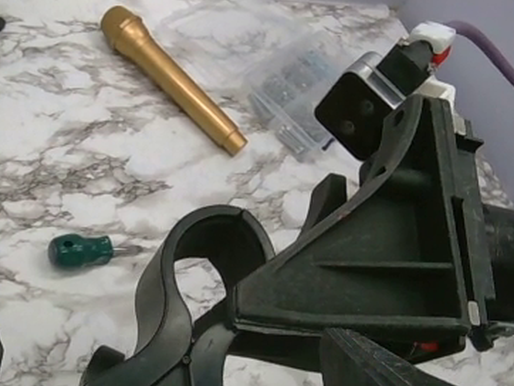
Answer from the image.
<question>left or right of the jaws: the small green screwdriver</question>
<answer>left</answer>
<question>Forward gap along the gripper's pointing direction between gripper tips and the small green screwdriver?</question>
<answer>26.8 cm</answer>
